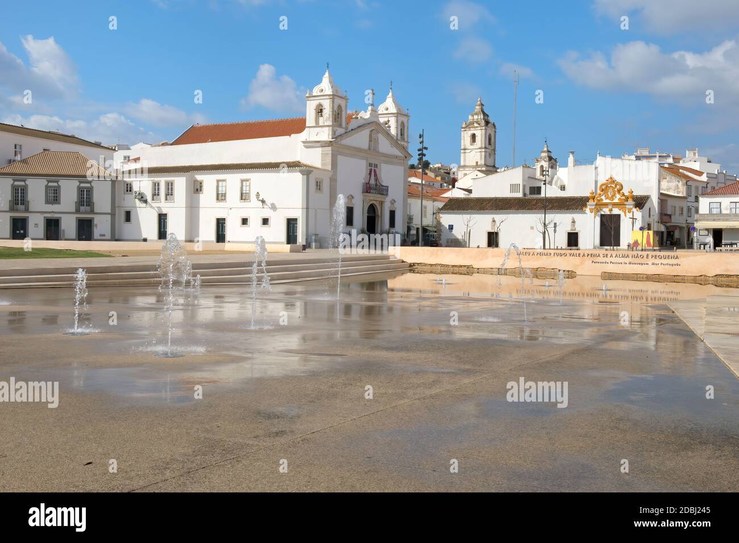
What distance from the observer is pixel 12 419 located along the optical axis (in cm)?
579

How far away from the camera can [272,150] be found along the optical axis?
52062 mm

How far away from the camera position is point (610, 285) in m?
25.0

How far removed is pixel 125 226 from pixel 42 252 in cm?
2838

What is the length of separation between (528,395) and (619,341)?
14.7ft

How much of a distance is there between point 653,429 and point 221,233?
47.9 m

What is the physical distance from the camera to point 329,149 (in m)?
50.0

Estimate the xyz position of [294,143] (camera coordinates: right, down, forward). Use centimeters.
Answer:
(-547, -934, 5175)

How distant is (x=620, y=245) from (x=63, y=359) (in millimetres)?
53085

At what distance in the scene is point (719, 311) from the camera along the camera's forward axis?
593 inches

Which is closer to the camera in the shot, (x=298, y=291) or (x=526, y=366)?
(x=526, y=366)

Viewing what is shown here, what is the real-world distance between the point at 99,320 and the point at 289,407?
7.03 metres

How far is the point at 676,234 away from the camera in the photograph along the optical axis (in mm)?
68375

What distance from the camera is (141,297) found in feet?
54.3

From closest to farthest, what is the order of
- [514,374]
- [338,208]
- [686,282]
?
1. [514,374]
2. [686,282]
3. [338,208]

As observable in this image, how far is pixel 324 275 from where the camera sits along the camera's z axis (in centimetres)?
2666

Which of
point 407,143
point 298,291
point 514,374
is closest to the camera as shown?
point 514,374

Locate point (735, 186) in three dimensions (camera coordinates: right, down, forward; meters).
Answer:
(31.10, -7.26, 60.00)

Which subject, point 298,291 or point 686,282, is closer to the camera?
point 298,291

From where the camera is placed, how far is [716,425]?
235 inches

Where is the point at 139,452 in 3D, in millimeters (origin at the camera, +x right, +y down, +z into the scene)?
(-1605, 1268, 4934)

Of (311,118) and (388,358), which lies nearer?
(388,358)

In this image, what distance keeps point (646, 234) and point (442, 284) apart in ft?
111
